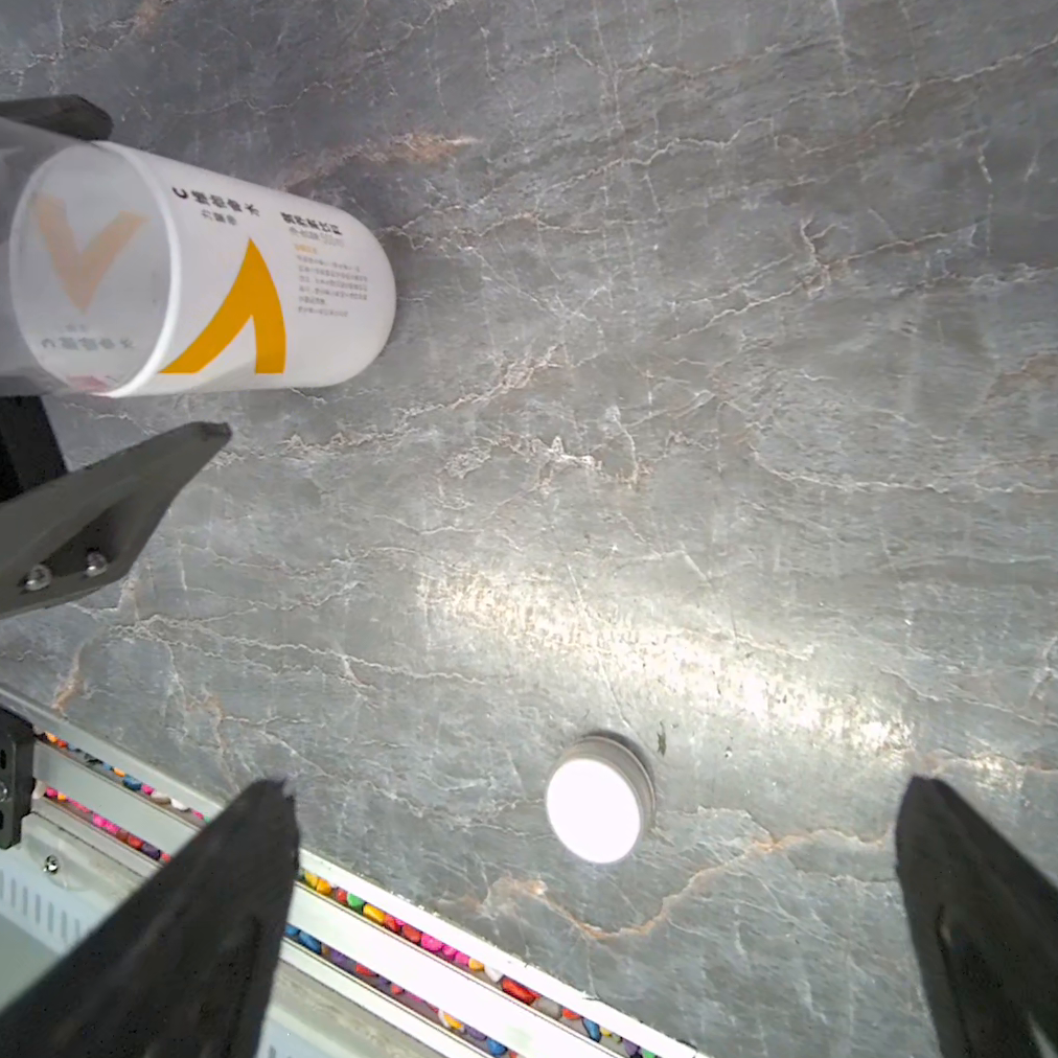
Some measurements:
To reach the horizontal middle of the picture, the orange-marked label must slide right.
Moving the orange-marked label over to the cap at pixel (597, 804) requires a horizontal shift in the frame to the right.
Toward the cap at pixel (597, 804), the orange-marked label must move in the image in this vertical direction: down.
